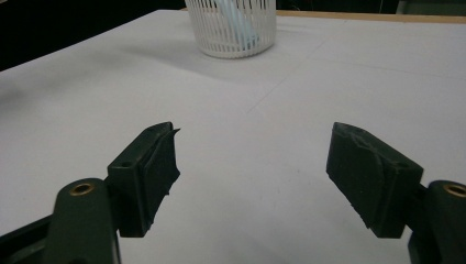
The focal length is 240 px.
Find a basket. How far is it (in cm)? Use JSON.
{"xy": [231, 26], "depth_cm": 29.9}
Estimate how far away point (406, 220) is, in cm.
7.2
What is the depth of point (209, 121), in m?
0.236
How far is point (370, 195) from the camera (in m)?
0.078
